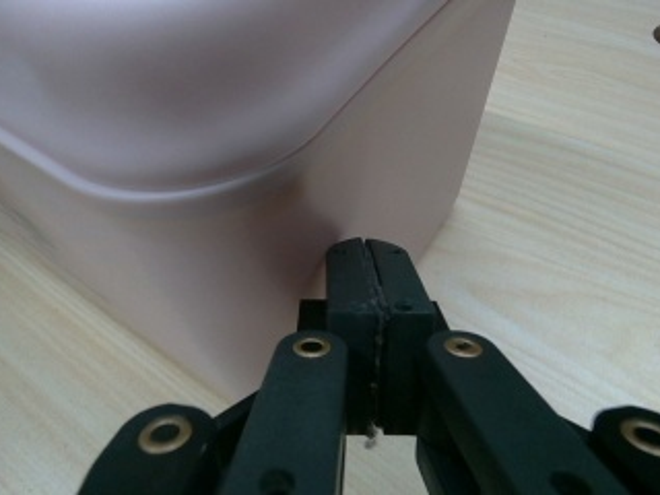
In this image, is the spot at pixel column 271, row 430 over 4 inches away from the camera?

no

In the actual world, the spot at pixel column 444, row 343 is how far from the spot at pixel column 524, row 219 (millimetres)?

About 170 millimetres apart.

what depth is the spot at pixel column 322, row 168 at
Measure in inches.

Maybe 3.2 inches.

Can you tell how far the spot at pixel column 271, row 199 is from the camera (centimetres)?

Around 7.6 centimetres.

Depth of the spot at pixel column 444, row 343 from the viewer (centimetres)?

The camera is 7.3 centimetres from the spot at pixel column 444, row 343.

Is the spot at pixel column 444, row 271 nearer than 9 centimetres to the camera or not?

no

